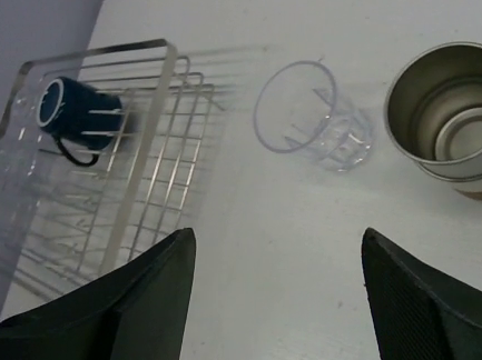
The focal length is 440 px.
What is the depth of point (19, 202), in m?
0.723
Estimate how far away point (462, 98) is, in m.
0.307
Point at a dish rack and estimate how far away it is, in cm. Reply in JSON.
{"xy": [55, 222], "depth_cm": 72.6}
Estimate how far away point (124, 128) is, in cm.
66.5
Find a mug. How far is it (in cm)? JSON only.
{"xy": [77, 113], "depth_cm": 58.3}
